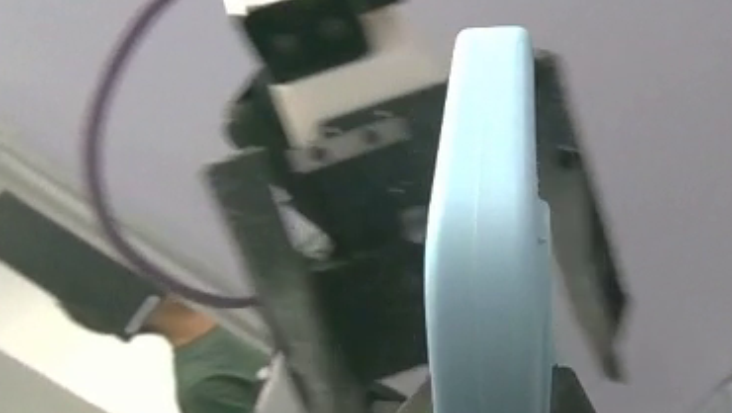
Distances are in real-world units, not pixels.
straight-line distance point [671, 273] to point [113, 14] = 55.0 cm
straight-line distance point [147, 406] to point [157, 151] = 268.1 cm
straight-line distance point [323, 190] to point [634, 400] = 59.6 cm
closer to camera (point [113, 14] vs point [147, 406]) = point [113, 14]
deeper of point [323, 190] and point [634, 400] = point [634, 400]
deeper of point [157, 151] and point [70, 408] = point [70, 408]
